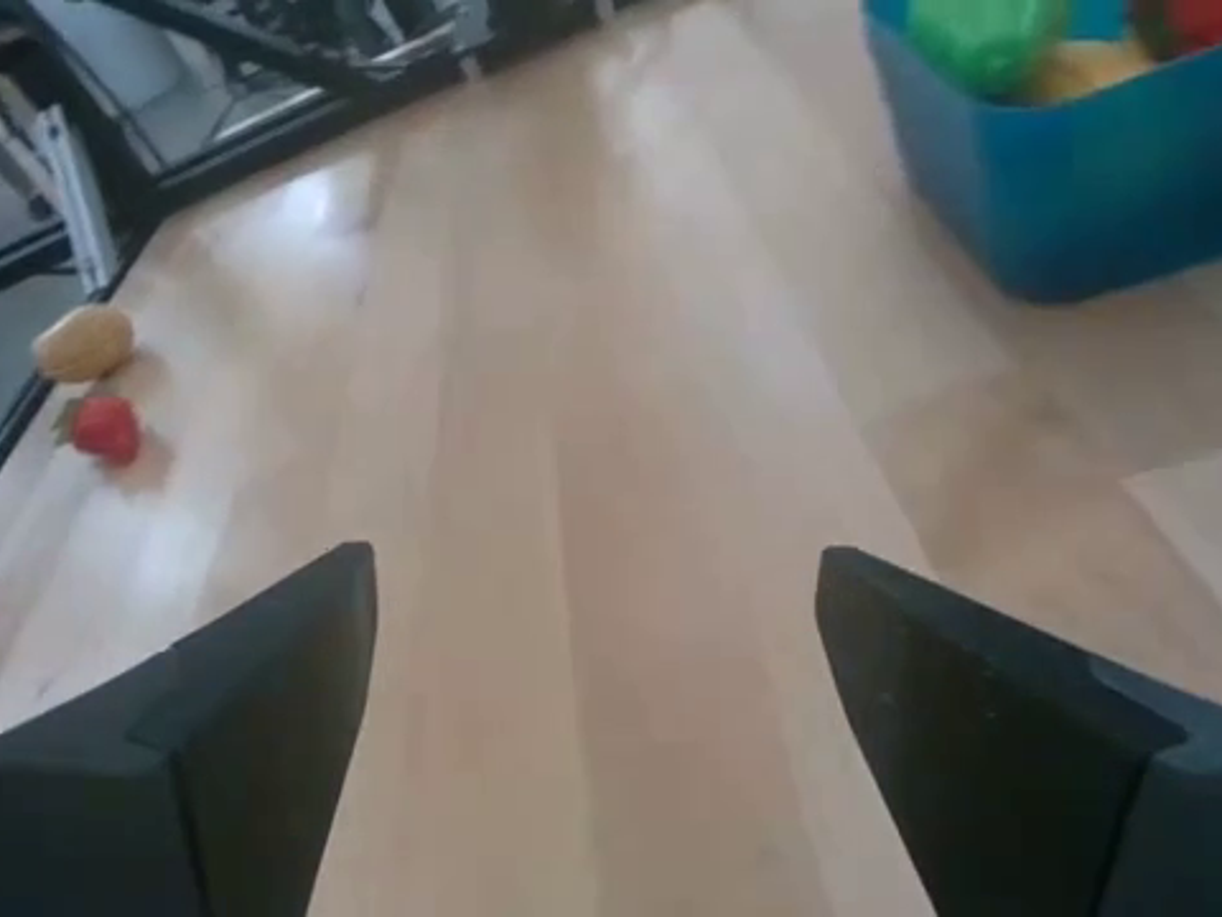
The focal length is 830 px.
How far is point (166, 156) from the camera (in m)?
0.733
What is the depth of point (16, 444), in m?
0.488
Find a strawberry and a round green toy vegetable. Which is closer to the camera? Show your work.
Strawberry: at (100, 424), depth ~ 40.2 cm
Round green toy vegetable: at (971, 47), depth ~ 25.9 cm
Depths: 25.9 < 40.2
Closer to the camera: round green toy vegetable
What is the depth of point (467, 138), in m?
0.555
